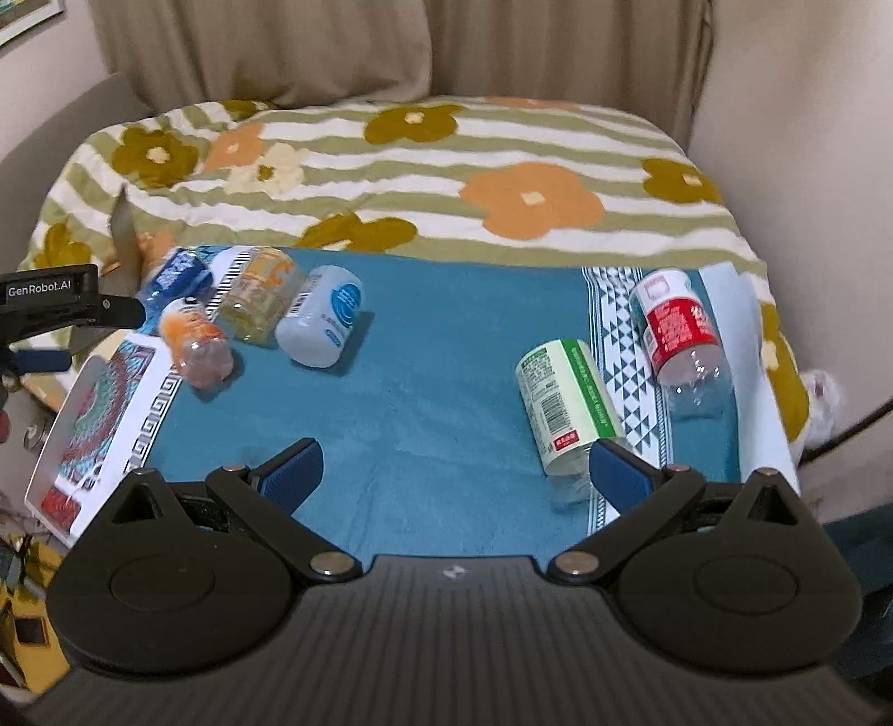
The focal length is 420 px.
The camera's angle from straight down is 34°.
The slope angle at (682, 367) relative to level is 71°.
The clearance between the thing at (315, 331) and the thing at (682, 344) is 241 millimetres.
